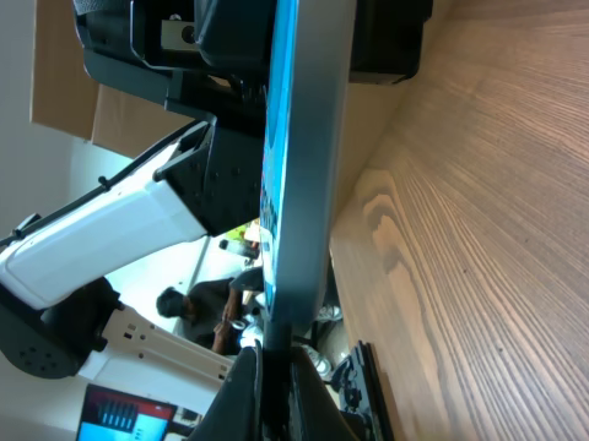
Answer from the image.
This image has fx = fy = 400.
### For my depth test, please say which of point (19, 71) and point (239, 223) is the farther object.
Point (19, 71).

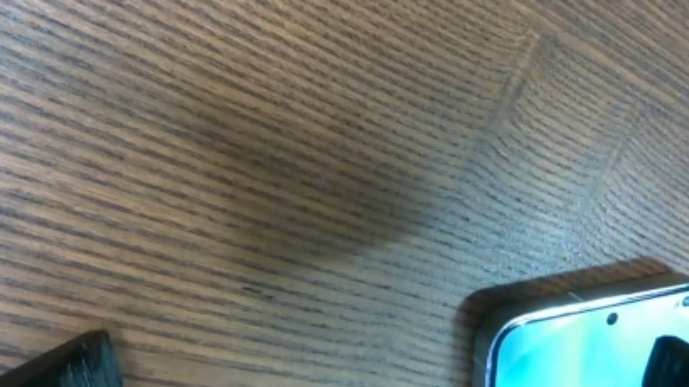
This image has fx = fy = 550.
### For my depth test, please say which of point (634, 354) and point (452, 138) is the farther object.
Point (634, 354).

